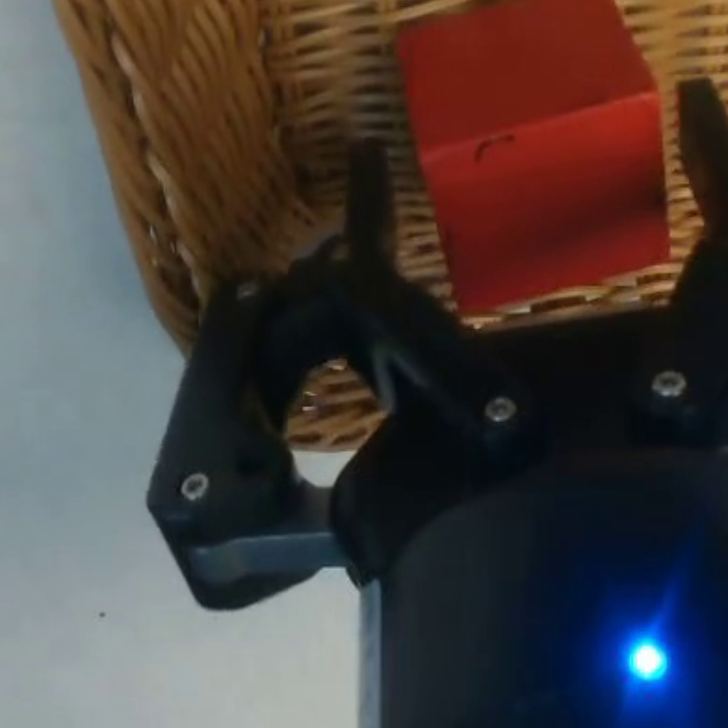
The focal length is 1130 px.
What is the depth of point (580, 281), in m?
0.254
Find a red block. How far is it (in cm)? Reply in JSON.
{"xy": [513, 75], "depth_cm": 23.9}
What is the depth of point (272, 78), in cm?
27.2
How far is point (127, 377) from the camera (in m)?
0.352
